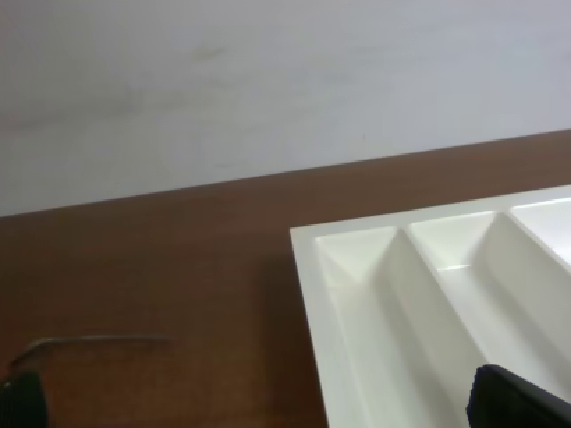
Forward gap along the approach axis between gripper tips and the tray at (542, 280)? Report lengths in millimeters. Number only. 212
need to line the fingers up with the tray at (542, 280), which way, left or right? right
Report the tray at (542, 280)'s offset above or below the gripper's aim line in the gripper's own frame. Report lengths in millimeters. 106 down
